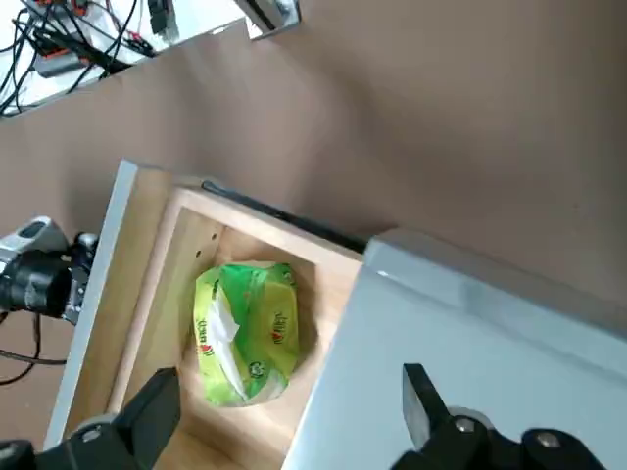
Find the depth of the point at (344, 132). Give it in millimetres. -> 543 mm
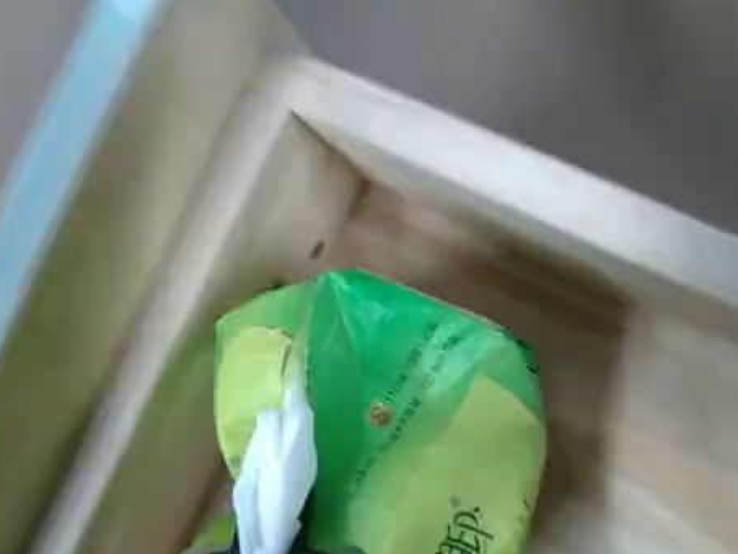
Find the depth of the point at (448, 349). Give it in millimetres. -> 162 mm
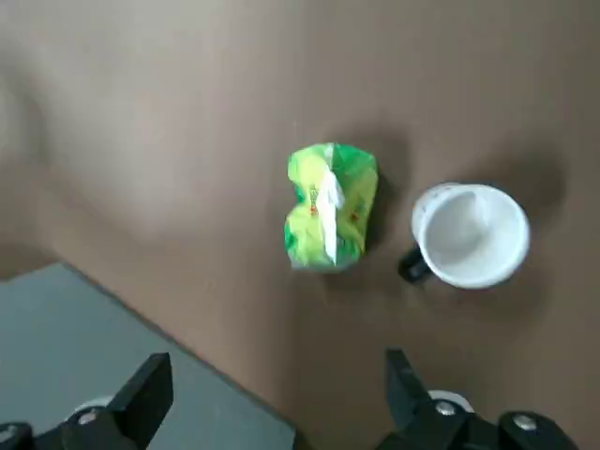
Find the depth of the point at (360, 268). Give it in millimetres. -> 439 mm
